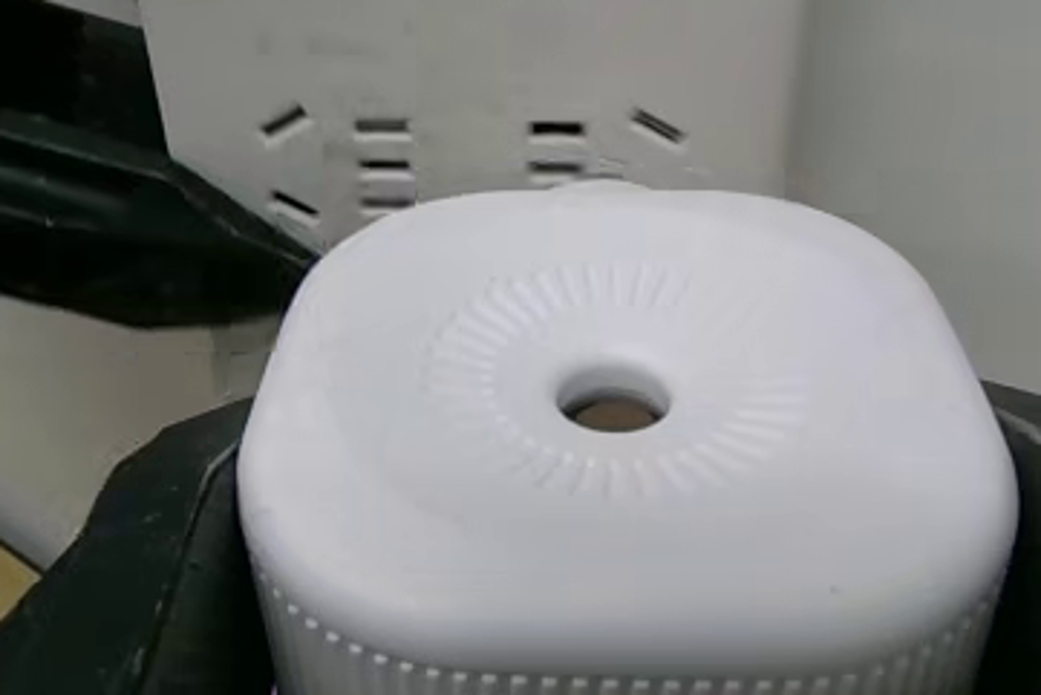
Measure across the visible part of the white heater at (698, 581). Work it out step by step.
True size ≈ 4.8 cm
Edges: (258, 581), (1002, 581)
Size in pixels = 1002 - 258 = 744 px
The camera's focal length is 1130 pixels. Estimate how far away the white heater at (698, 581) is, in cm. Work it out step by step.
Depth = focal length * true size / size in pixels = 1130 * 4.8 / 744 = 7.3 cm
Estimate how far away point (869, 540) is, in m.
0.07
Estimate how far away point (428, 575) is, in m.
0.07
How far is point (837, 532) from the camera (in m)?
0.07
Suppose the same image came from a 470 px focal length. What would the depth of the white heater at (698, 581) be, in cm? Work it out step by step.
Depth = focal length * true size / size in pixels = 470 * 4.8 / 744 = 3.0 cm
